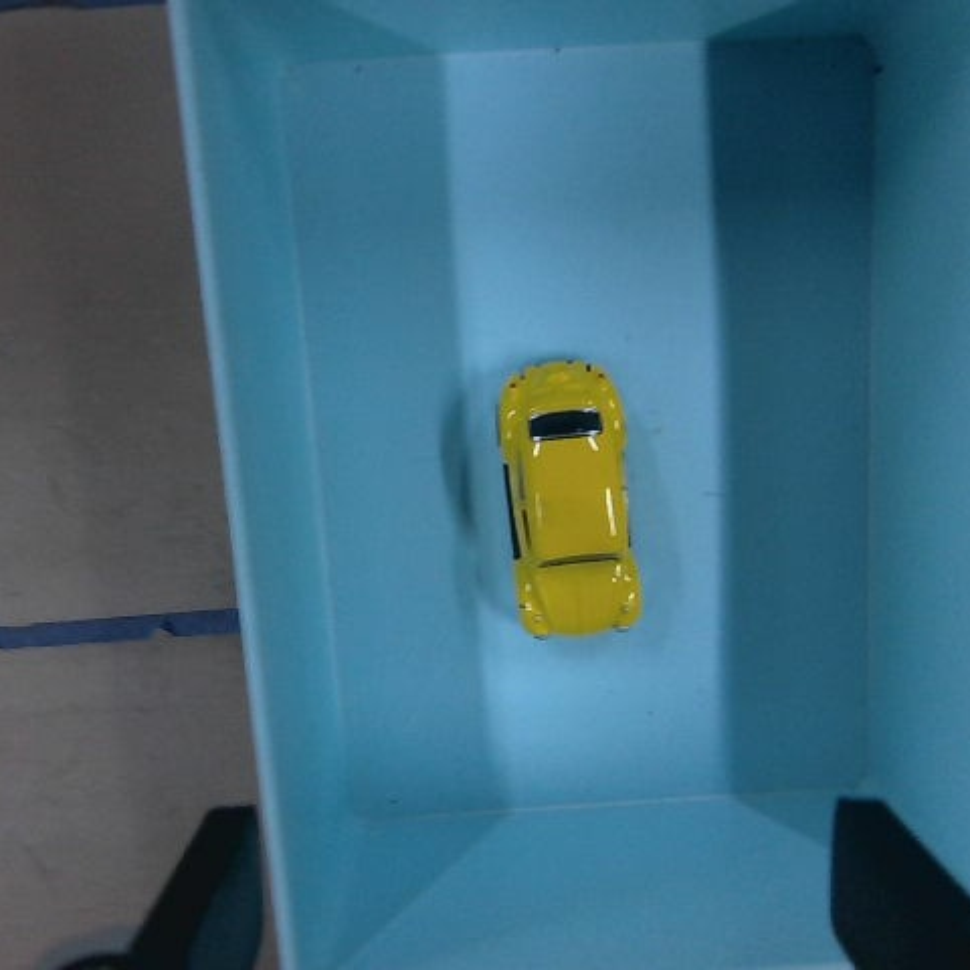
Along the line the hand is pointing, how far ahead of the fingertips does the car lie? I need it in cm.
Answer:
Approximately 17.6 centimeters.
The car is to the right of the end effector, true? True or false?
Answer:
True.
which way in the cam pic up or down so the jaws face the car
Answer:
The answer is up.
